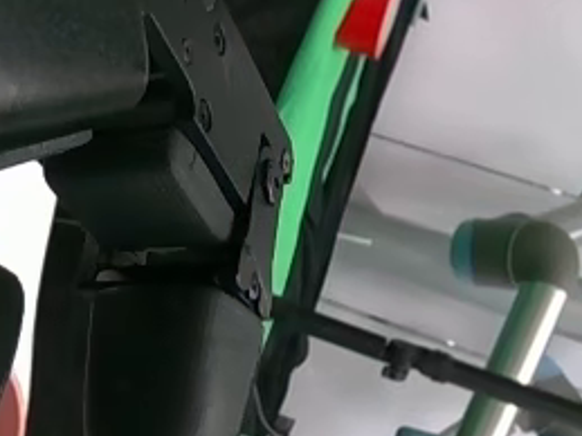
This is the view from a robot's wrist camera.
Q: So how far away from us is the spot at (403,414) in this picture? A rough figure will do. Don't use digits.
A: Two hundred seven centimetres
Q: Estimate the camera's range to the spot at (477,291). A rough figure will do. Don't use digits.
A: One hundred ninety-two centimetres
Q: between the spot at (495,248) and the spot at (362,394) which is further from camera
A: The spot at (362,394)
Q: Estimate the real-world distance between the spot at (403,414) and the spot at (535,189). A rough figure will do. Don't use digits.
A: Sixty-two centimetres
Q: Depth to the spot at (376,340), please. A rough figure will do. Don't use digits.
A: Eighty-eight centimetres
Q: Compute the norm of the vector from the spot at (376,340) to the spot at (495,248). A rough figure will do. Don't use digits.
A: Seventy-five centimetres
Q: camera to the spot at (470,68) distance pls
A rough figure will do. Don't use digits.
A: Two hundred nineteen centimetres
